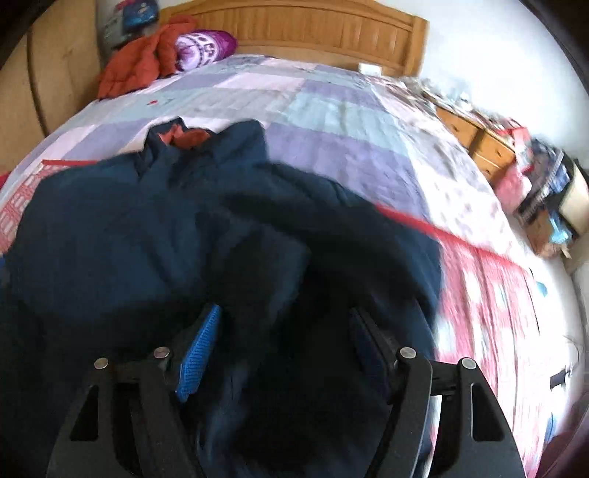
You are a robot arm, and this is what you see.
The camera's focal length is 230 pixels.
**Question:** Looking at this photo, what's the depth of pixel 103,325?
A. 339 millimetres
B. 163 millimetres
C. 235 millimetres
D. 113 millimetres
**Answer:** D

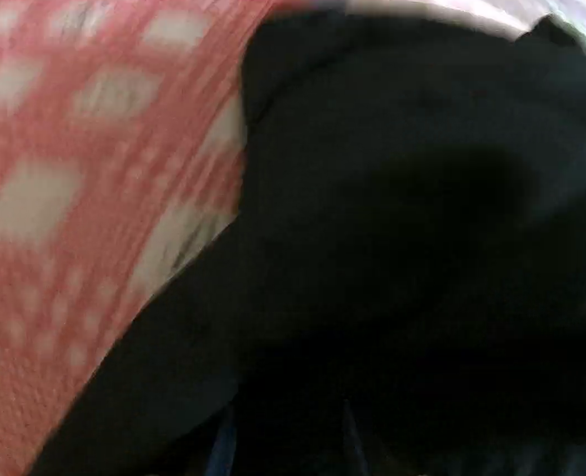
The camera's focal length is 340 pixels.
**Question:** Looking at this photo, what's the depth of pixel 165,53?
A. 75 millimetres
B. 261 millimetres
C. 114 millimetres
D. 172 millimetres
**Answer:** D

